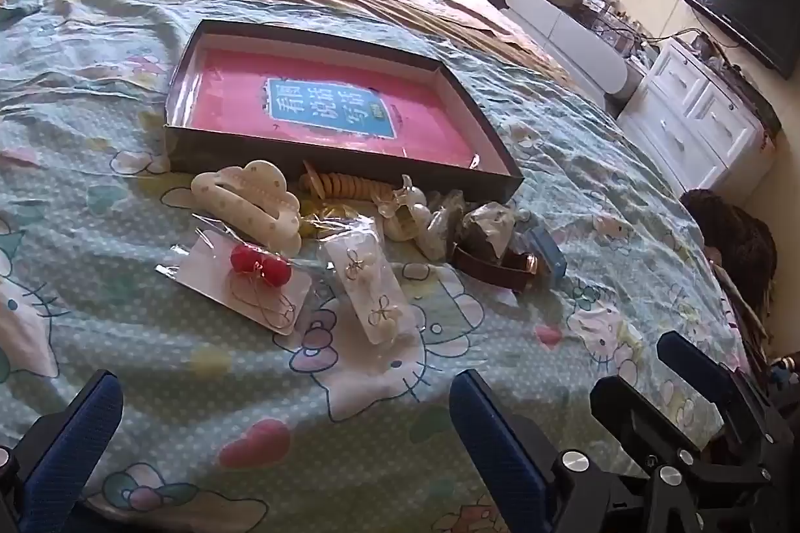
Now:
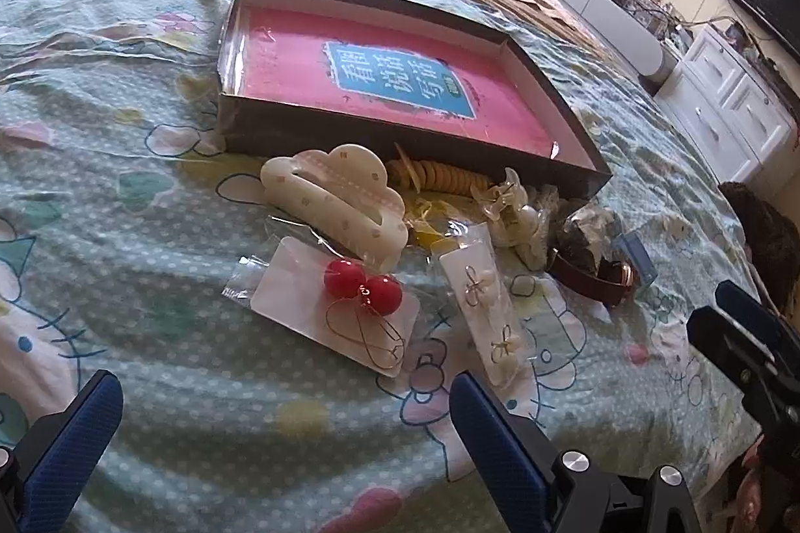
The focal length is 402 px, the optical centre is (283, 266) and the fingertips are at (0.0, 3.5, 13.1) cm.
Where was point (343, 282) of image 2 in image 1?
[242, 260]
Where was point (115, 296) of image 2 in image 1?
[80, 273]
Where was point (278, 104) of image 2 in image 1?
[212, 133]
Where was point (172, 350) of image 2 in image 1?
[118, 311]
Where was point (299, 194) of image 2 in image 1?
[218, 199]
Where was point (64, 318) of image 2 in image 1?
[42, 289]
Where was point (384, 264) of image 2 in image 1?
[282, 250]
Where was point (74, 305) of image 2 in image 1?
[50, 280]
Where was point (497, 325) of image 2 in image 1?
[376, 296]
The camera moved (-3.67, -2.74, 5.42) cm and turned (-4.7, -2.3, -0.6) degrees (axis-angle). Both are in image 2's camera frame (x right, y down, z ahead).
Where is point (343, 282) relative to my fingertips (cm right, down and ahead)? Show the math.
In image 1: (242, 260)
Lens distortion: small
Corrected for the turn = (242, 260) rotated by (4.7, 2.3, 0.6) degrees = (258, 227)
Parallax in x = 258 − 343 = -85 px
Pixels from centre = 258 − 283 = -25 px
Depth = (focal length × move right − pixels from centre × move ahead) ÷ parallax = (402 × (-3.67) − (-25) × 5.42) ÷ (-85) = (-1475.34 − (-135.5)) ÷ (-85) = -1339.84 ÷ (-85) = 15.8 cm
Right of the camera = (x − centre x) × depth ÷ focal length = (343 − 283) × 15.8 ÷ 402 = 2.4 cm
Down from the camera = (y − centre y) × depth ÷ focal length = (282 − 266) × 15.8 ÷ 402 = 0.6 cm
From the fingertips = (right, down, depth) − fingertips = (2.4, 0.6, 15.8) − (0.0, 3.5, 13.1) = (2.4, -2.9, 2.7) cm
Is that point where the fingertips would close? no
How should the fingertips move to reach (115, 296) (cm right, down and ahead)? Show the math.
In image 1: (80, 273)
Lens distortion: significant, but it mostly cancels in the depth
Corrected for the turn = (80, 273) rotated by (4.7, 2.3, 0.6) degrees = (100, 238)
Parallax in y = 238 − 296 = -58 px
Pixels from centre = 238 − 266 = -28 px
Depth = (focal length × move down − pixels from centre × move ahead) ÷ parallax = (402 × (-2.74) − (-28) × 5.42) ÷ (-58) = (-1101.48 − (-151.76)) ÷ (-58) = -949.72 ÷ (-58) = 16.4 cm
Right of the camera ≈ -7.3 cm
Down from the camera ≈ 1.3 cm
From the fingertips = (right, down, depth) − fingertips = (-7.3, 1.3, 16.4) − (0.0, 3.5, 13.1) = (-7.3, -2.2, 3.3) cm
Is that point where the fingertips would close? no
